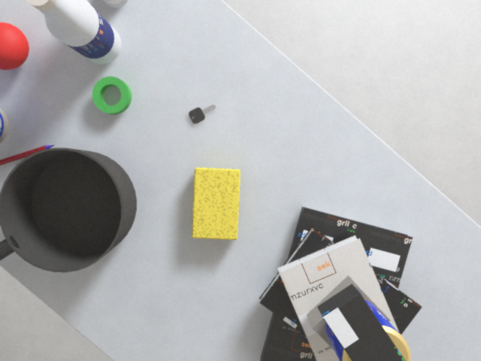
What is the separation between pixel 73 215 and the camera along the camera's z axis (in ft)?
2.407

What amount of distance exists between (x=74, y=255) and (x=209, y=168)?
0.248 m

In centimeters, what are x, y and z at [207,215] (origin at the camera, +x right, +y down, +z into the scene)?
(-4.9, 5.2, 70.7)

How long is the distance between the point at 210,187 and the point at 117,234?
5.89 inches

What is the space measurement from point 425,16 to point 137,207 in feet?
4.240

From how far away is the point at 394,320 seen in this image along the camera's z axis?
26.43 inches

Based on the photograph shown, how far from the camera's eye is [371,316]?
469mm

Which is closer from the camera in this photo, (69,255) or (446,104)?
(69,255)

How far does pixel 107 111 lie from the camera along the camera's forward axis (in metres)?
0.711

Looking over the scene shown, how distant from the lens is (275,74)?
0.728 metres

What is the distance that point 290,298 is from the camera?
67.1 centimetres

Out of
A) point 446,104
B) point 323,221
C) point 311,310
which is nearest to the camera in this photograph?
point 311,310

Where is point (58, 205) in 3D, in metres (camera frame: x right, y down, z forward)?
(-0.282, 0.039, 0.733)

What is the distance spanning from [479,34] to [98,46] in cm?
140.4

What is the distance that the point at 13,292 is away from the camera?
1.628m

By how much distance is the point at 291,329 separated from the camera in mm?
723

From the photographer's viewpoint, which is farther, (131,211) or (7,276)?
(7,276)

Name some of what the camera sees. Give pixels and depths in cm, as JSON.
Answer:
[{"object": "pot", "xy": [65, 208], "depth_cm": 73.3}]
